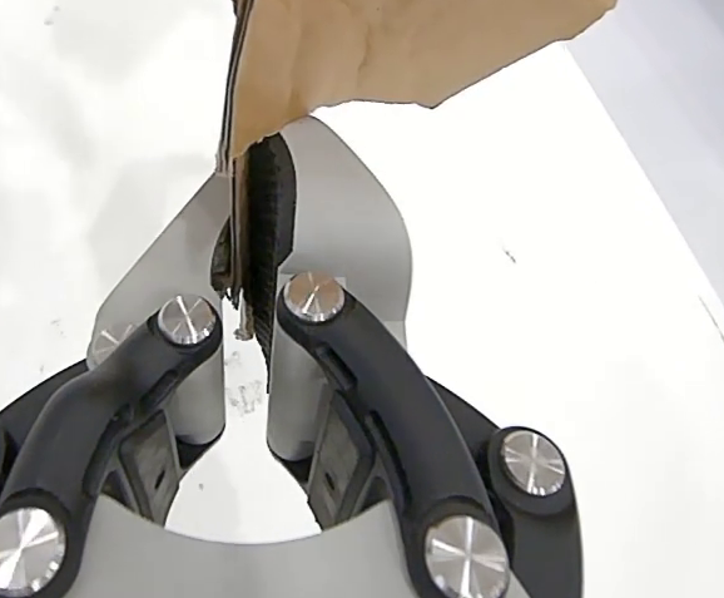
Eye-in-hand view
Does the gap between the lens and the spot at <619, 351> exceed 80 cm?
No.
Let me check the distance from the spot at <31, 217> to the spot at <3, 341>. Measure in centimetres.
4.8 cm.
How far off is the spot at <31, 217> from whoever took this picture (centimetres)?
22.2 cm.
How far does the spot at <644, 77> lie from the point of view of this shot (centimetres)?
179.2 cm.
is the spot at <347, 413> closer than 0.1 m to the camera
Yes.
